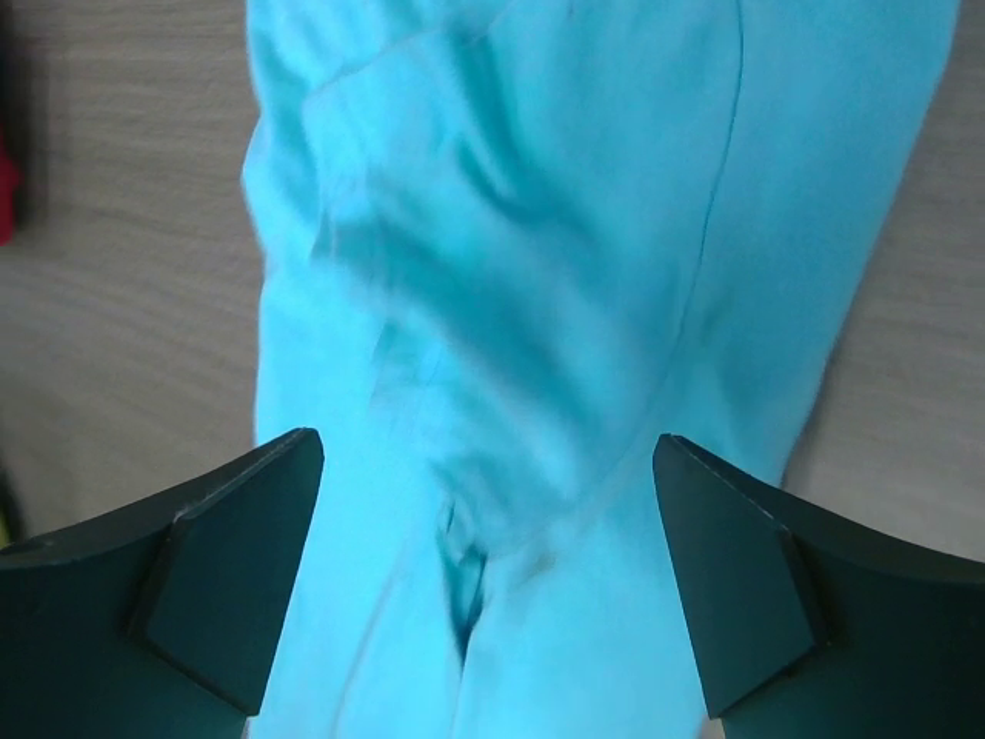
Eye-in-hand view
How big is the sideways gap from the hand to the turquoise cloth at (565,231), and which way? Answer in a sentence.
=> The side offset from the fingertips to the turquoise cloth works out to 0.9 inches to the right.
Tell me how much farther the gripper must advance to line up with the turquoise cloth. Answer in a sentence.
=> Only counting the approach direction, the turquoise cloth is forward of the fingertip plane by 2.6 inches.
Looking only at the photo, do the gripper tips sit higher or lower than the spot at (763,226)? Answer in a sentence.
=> In the photo, the gripper tips appear lower than the spot at (763,226).
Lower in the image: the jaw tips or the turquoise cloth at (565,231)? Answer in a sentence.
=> In the image, the jaw tips appear lower than the turquoise cloth at (565,231).
